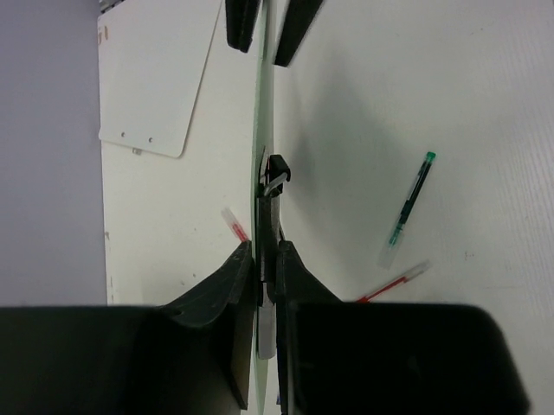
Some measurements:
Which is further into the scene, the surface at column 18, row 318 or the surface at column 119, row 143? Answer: The surface at column 119, row 143.
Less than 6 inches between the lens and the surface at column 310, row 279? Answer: Yes.
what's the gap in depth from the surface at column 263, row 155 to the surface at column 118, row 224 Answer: 18.8 inches.
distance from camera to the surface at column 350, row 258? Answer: 16.2 inches.
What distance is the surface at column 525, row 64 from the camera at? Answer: 13.5 inches.
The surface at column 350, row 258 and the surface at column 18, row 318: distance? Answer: 15.7 inches.
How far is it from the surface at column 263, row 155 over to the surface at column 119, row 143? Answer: 22.8 inches.
